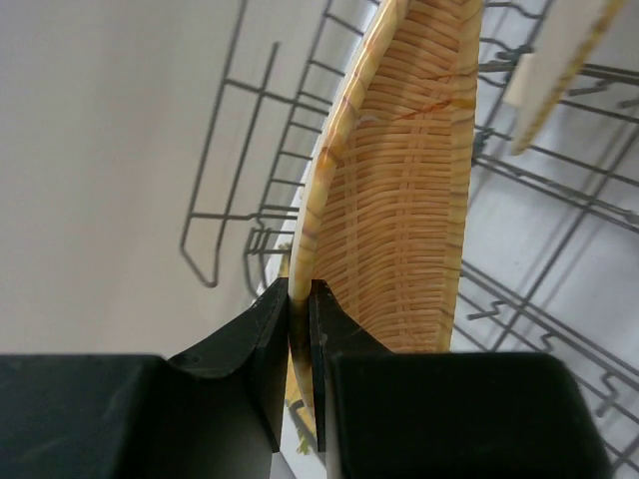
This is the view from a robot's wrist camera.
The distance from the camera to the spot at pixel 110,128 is seventeen inches.
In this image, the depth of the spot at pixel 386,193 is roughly six inches.
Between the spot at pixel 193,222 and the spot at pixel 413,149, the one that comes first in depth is the spot at pixel 413,149.
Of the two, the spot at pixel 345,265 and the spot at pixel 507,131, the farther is the spot at pixel 507,131.
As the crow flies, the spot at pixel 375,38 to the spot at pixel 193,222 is twenty inches.
